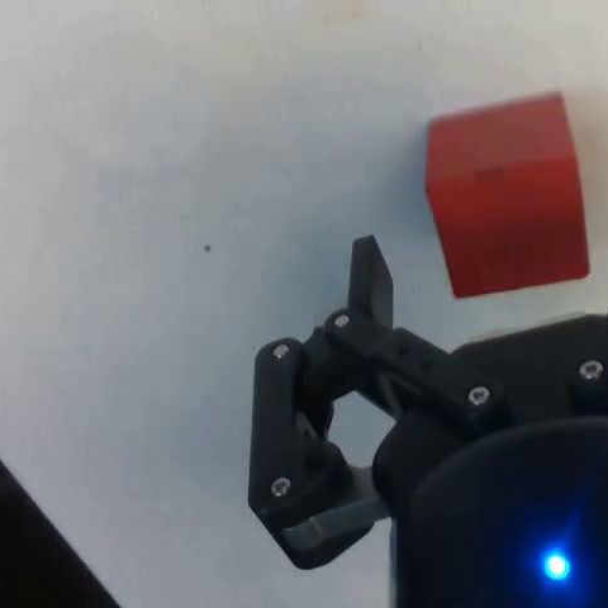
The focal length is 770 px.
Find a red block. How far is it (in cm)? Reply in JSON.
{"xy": [507, 193], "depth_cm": 24.7}
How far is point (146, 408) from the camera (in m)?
0.391
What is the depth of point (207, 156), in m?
0.301
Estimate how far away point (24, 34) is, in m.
0.276
